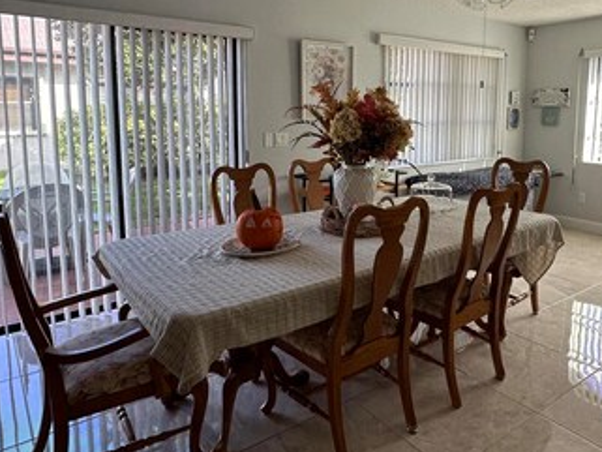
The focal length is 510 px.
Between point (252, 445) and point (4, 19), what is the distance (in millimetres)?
2636

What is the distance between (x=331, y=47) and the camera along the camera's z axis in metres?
4.15

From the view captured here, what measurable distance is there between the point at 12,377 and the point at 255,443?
4.75 feet

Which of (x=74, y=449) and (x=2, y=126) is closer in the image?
(x=74, y=449)

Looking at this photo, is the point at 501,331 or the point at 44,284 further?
the point at 44,284

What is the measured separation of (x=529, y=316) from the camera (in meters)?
3.34

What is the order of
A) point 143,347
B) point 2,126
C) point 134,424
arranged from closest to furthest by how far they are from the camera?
point 143,347 → point 134,424 → point 2,126

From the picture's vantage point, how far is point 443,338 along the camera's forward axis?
2398 mm

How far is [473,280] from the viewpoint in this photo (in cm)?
250

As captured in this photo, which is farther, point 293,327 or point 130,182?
point 130,182

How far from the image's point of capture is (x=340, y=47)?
420 cm

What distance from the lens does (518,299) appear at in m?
3.34

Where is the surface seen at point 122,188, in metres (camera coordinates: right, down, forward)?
(-1.14, -0.27, 3.51)

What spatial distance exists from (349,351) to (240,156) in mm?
2222

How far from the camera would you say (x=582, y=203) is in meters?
5.39

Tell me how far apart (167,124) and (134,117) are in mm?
232

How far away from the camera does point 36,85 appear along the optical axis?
311 cm

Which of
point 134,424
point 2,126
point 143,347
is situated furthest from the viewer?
point 2,126

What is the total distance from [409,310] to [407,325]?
0.25ft

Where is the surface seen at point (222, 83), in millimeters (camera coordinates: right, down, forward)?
(-564, -1080, 3779)

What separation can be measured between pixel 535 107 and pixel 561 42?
799mm

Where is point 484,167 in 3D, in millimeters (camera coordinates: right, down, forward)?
(2103, -674, 5515)

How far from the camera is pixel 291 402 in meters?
2.59
